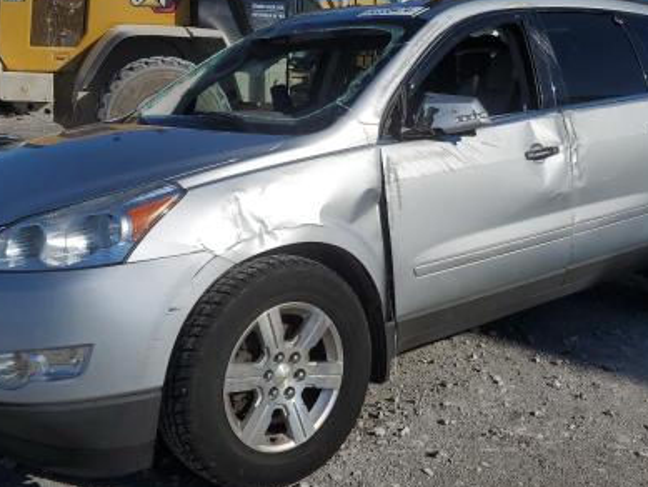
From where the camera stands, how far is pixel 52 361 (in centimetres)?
267

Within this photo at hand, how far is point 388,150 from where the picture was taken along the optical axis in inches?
133

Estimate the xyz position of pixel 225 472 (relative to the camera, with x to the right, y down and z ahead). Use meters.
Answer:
(-0.33, 0.76, 2.92)

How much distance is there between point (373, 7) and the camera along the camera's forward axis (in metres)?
4.15

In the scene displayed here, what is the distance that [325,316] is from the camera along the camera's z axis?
3099 millimetres

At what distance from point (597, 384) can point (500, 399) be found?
0.53m

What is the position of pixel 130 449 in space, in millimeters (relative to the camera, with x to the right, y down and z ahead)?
(-607, 647, 2778)

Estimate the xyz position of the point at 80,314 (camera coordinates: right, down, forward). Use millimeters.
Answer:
(-722, 210, 2630)

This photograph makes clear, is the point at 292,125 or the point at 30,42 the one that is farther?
the point at 30,42

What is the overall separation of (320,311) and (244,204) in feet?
1.56

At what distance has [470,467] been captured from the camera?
3.29 metres

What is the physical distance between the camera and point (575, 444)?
348 cm

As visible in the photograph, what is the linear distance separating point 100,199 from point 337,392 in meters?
1.08

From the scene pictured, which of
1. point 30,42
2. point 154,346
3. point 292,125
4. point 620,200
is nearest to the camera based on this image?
point 154,346

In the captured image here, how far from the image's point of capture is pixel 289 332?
10.1ft

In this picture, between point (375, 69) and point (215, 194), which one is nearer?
point (215, 194)

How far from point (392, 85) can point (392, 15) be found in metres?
0.58

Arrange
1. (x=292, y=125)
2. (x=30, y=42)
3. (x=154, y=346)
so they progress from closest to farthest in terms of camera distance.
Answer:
(x=154, y=346)
(x=292, y=125)
(x=30, y=42)

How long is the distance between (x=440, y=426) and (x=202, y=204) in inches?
58.8

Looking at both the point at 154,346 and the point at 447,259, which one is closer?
the point at 154,346

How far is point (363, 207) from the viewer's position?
325 centimetres

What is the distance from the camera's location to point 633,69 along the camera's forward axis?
4.56 meters

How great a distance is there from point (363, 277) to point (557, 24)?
183 cm
